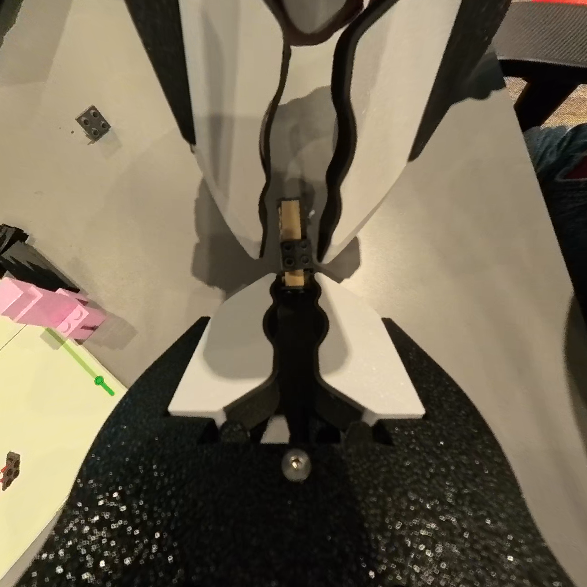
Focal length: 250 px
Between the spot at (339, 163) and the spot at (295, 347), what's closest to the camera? The spot at (339, 163).
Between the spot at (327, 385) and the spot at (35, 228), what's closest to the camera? The spot at (327, 385).
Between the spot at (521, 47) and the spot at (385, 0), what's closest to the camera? The spot at (385, 0).
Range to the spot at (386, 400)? 66 mm.
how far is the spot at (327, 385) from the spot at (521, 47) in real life 416 mm.
